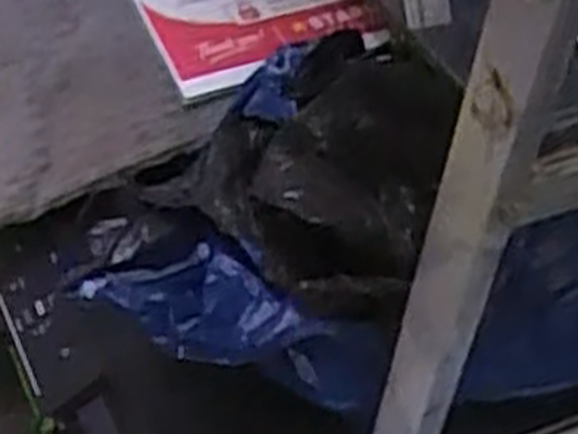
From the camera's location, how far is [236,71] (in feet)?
2.30

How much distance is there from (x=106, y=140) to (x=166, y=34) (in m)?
0.09

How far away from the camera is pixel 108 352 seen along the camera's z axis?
0.66 m

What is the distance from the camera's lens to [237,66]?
71.1 cm

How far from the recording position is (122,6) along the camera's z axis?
73.8cm

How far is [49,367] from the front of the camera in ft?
2.25

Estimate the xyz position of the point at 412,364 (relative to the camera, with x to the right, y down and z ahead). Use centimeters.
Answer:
(4.8, 5.8, 45.1)

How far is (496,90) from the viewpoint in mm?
360

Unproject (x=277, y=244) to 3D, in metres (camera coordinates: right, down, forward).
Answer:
(-0.006, 0.013, 0.524)

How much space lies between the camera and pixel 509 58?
35.1cm

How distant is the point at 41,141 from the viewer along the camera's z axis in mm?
715

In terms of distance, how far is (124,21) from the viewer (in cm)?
71.3

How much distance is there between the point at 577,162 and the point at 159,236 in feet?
0.73

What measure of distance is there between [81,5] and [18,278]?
0.20 metres

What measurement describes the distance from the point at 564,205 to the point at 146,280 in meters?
0.22

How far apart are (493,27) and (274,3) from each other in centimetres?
43.5

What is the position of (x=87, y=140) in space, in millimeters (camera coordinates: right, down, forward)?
(-129, -49, 709)

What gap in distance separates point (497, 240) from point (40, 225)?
1.266ft
